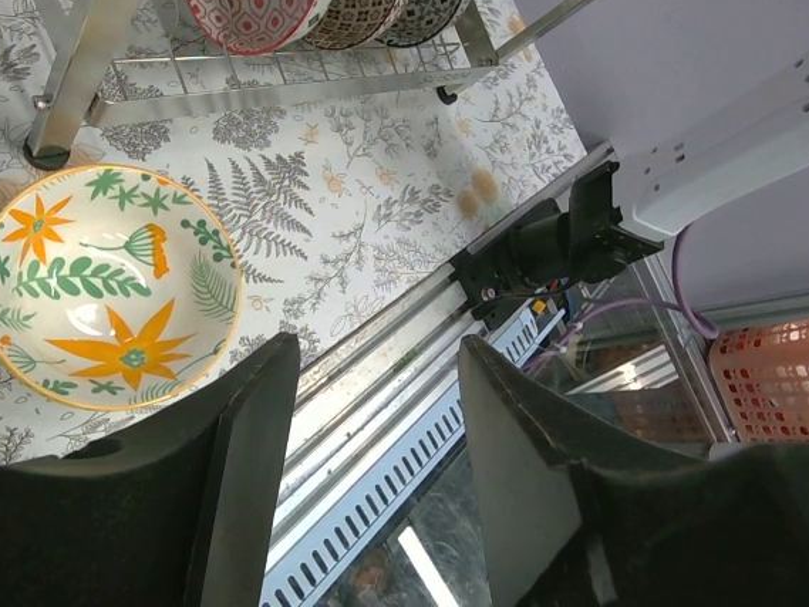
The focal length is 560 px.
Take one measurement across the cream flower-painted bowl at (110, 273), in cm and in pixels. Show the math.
Real size ≈ 12.1 cm
Edge pixels: (108, 165), (108, 410)
Size in the image = 410 − 165 = 245 px
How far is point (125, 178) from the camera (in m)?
0.284
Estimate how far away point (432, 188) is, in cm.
52.9
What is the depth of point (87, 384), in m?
0.266
